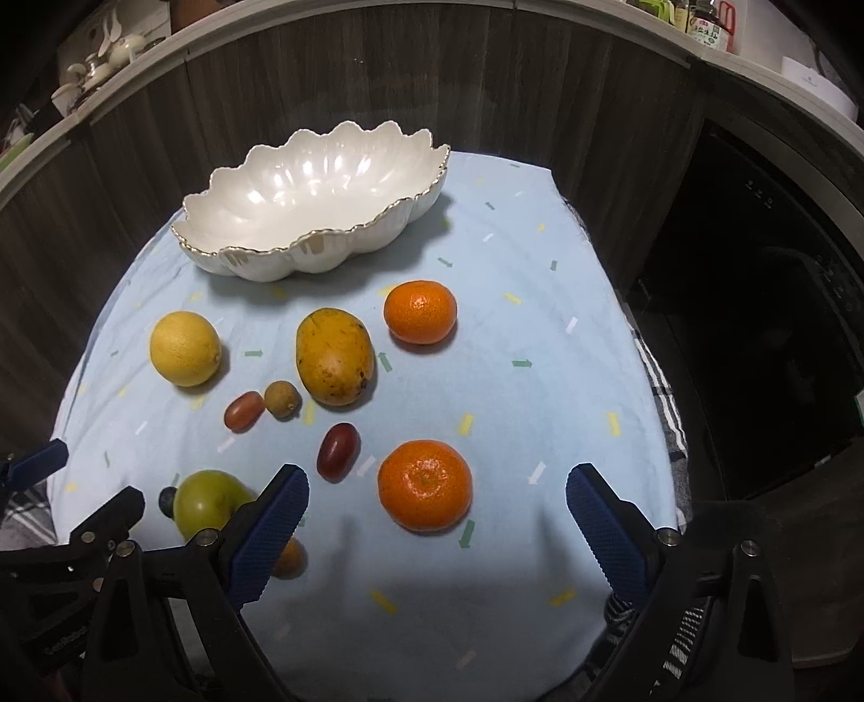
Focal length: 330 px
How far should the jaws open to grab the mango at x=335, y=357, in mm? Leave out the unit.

49

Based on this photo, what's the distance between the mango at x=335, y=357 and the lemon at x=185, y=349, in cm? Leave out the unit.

11.1

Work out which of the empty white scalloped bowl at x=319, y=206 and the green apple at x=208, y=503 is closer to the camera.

green apple

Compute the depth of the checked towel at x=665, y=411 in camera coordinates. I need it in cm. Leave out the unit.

20.1

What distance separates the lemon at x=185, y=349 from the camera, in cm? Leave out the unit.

17.6

